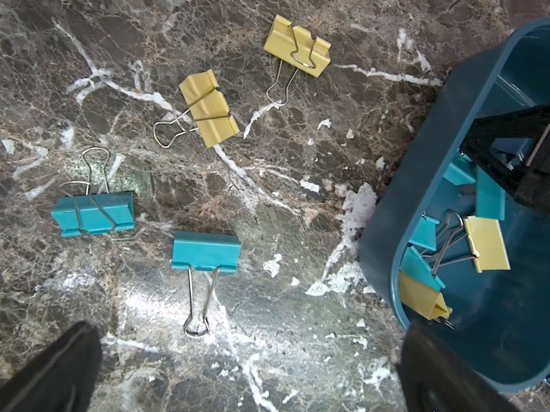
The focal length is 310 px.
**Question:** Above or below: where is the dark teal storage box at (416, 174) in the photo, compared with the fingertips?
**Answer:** above

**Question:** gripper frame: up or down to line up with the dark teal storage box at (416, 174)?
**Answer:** down

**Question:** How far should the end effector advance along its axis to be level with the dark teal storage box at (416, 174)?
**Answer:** ~143 mm

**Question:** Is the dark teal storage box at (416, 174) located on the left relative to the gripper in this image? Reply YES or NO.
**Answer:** NO

